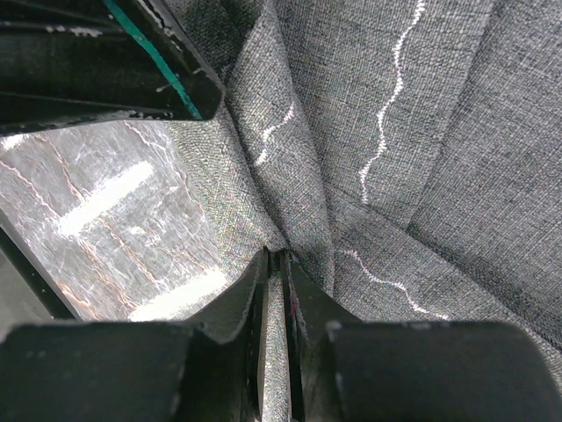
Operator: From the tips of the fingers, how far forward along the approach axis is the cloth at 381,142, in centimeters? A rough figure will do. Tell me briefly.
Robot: To be level with the cloth at 381,142, the gripper must still advance 2cm.
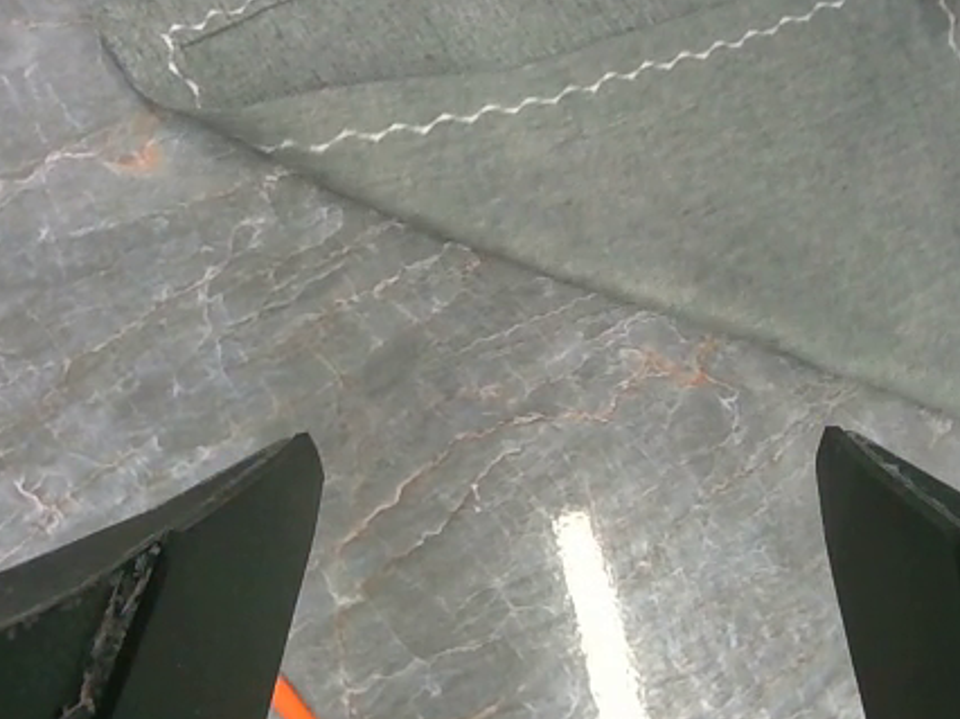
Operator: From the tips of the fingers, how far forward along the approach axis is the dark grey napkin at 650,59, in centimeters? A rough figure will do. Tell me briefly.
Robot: To be level with the dark grey napkin at 650,59, the gripper must still advance 31cm.
